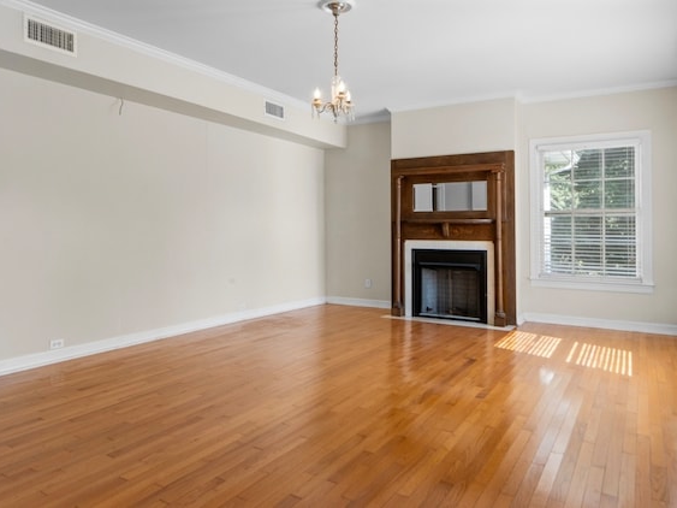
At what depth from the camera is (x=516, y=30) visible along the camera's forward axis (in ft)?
14.8

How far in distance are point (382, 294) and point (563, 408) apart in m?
4.54

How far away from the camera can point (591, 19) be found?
4.32m

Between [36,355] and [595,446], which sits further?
[36,355]

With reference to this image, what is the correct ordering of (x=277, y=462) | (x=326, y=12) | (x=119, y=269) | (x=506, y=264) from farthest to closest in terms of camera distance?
(x=506, y=264), (x=119, y=269), (x=326, y=12), (x=277, y=462)

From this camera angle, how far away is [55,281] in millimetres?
4517

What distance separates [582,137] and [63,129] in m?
5.84

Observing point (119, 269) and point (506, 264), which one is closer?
point (119, 269)

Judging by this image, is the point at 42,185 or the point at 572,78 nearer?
the point at 42,185

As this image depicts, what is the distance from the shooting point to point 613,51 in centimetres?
503

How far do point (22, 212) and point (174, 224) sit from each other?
1.70 meters

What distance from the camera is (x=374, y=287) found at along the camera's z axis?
7.93 meters

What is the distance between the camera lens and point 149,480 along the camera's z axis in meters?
2.34

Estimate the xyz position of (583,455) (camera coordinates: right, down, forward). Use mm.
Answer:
(1280, 1053, 2676)

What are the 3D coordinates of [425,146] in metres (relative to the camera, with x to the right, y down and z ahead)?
(1.18, -1.47, 6.93)

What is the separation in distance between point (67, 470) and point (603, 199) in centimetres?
620

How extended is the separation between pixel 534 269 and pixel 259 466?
5178 millimetres

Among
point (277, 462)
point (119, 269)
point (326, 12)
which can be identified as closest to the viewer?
point (277, 462)

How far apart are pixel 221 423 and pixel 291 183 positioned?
502cm

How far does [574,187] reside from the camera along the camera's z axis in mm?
6421

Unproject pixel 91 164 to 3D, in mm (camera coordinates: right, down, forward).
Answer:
(-2410, -875, 4832)

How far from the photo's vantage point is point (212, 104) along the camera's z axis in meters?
5.53

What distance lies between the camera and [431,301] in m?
7.05
